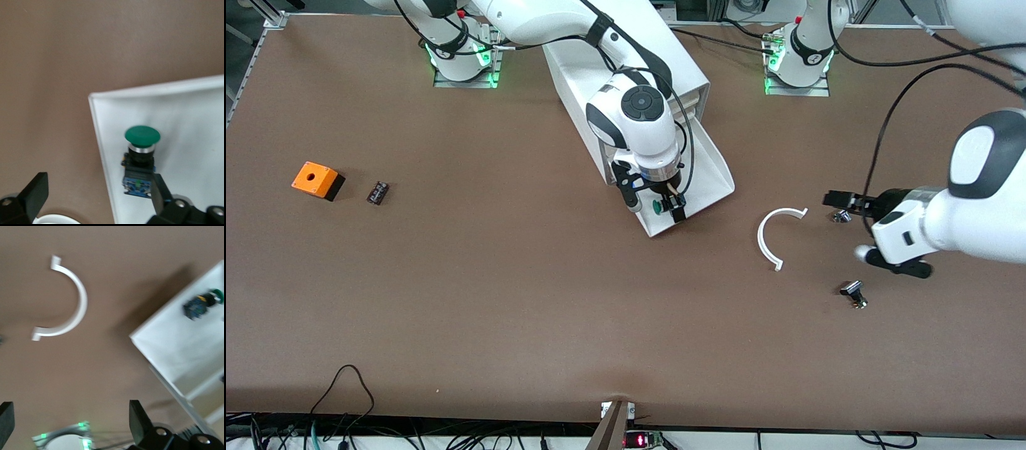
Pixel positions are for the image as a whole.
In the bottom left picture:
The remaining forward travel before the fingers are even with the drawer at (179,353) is 34.8 centimetres.
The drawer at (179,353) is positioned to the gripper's right.
